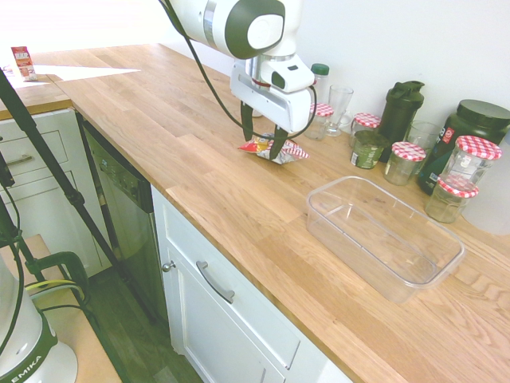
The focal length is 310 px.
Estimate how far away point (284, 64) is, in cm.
53.0
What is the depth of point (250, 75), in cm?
55.8
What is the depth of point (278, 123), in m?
0.588
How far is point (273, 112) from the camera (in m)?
0.587
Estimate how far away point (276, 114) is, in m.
0.581
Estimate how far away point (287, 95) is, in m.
0.530
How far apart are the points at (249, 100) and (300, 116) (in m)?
0.132
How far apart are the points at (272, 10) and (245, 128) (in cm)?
28.8
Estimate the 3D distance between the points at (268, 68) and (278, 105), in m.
0.071
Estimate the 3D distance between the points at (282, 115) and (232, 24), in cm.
19.3
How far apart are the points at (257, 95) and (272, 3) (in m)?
0.189
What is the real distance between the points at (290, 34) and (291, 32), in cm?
0.4
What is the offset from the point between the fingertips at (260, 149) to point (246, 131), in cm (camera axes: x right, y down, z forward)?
-3.0, -4.1, -0.4
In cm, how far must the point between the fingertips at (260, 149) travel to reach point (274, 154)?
5.4
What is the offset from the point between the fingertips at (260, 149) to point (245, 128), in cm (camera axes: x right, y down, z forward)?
-3.2, -4.7, -0.7
